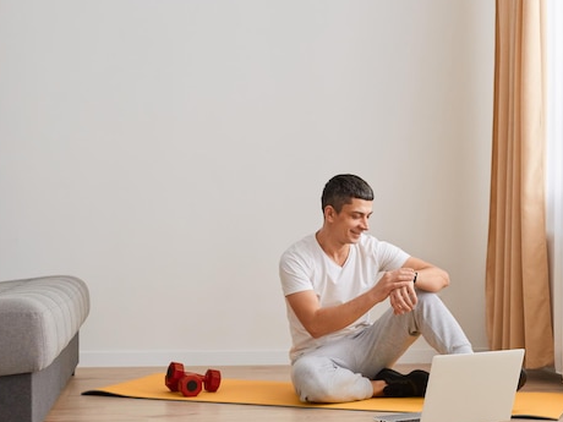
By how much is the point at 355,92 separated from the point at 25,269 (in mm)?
1774

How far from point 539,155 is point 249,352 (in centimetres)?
163

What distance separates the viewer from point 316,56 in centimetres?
476

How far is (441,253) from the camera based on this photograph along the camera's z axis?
4.79 metres

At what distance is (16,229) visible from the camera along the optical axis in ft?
15.0

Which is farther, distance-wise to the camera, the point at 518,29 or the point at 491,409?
the point at 518,29

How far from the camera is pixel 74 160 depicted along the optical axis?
15.1 feet

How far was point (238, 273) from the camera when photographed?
15.4 ft

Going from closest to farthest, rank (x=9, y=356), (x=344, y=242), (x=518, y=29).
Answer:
(x=9, y=356)
(x=344, y=242)
(x=518, y=29)

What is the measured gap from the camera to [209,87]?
15.4 ft

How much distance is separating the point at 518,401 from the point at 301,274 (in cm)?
88

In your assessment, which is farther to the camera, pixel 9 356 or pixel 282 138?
pixel 282 138

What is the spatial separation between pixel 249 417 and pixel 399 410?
49cm

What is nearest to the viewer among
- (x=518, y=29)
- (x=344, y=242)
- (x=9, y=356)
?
(x=9, y=356)

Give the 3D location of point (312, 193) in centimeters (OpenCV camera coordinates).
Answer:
(15, -8, 472)

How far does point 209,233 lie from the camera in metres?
4.67

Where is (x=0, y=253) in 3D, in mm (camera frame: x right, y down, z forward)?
(-1290, 197, 4548)

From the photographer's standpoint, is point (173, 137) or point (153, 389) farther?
point (173, 137)

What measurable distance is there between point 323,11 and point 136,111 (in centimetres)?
103

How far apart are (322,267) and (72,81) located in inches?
70.9

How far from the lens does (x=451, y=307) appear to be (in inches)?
189

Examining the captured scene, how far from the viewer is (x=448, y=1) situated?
482 cm

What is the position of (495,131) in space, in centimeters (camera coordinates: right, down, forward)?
(97, -36, 445)
